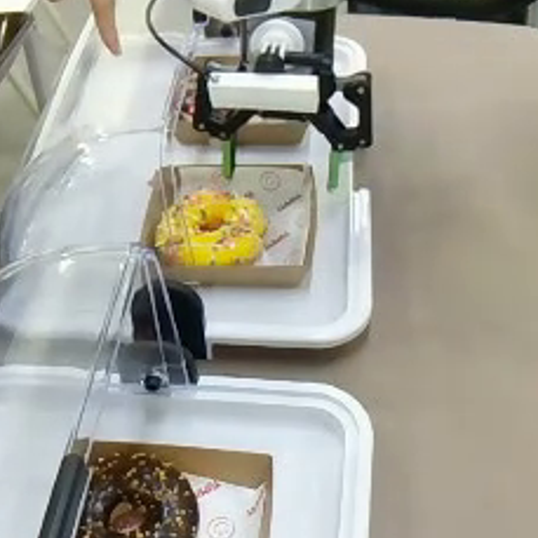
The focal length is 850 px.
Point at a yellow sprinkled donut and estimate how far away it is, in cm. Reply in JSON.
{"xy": [214, 229], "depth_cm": 70.7}
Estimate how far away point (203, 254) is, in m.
0.68
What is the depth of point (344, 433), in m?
0.57
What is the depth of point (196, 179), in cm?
76.0
